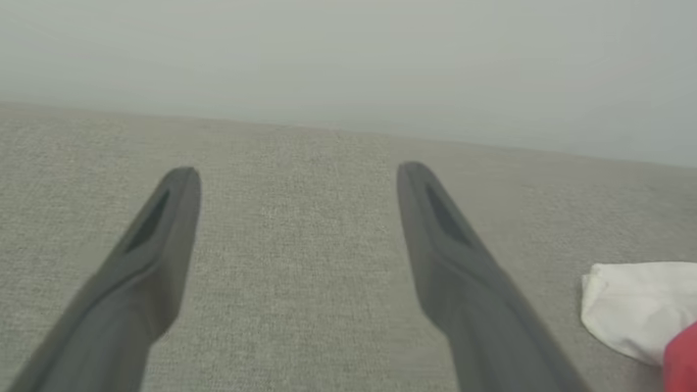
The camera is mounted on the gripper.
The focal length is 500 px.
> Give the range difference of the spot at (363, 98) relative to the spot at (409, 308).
The spot at (363, 98) sits deeper in the scene than the spot at (409, 308), by 0.318 m.
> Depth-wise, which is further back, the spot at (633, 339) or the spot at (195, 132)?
For the spot at (633, 339) versus the spot at (195, 132), the deeper object is the spot at (195, 132).
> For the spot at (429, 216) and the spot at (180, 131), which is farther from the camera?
Between the spot at (429, 216) and the spot at (180, 131), the one lying at greater depth is the spot at (180, 131).
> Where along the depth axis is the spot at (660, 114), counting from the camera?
The depth of the spot at (660, 114) is 0.639 m.
